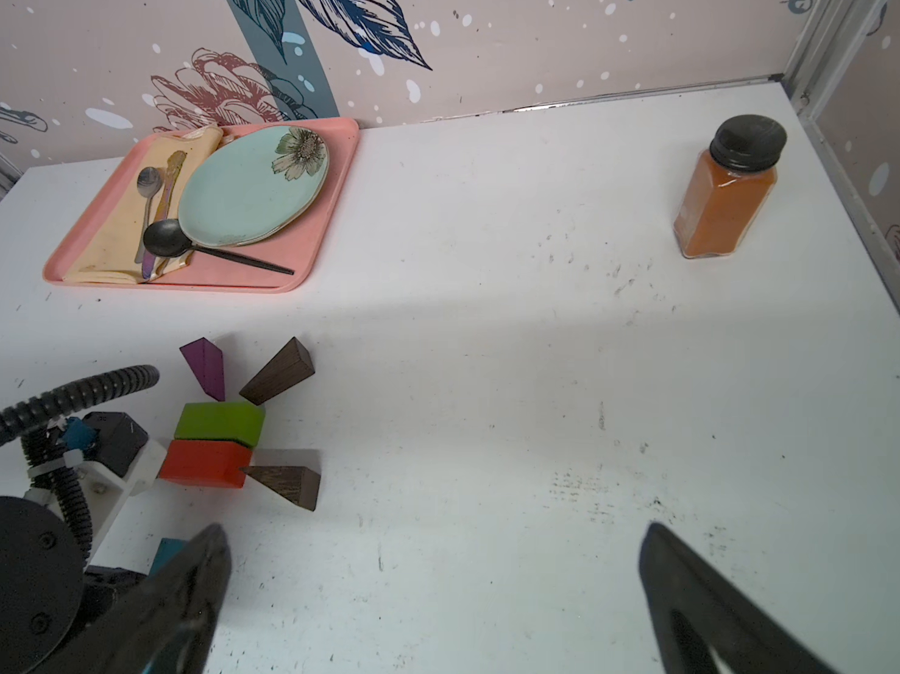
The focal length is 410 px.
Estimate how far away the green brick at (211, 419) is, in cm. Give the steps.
Actual size ≈ 7.0 cm
Opposite edges: (180, 416), (261, 426)
Apparent size = √((261 - 180)² + (426 - 416)²) = 82 px
Depth = focal length × actual size / apparent size = 410 × 7.0 / 82 = 35.0 cm
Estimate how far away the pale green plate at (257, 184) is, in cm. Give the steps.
Actual size ≈ 19.7 cm
Opposite edges: (183, 231), (324, 143)
Apparent size = √((324 - 183)² + (231 - 143)²) = 166 px
Depth = focal length × actual size / apparent size = 410 × 19.7 / 166 = 48.7 cm
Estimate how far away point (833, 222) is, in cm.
35.5
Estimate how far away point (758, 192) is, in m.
0.298
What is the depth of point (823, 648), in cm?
22.9
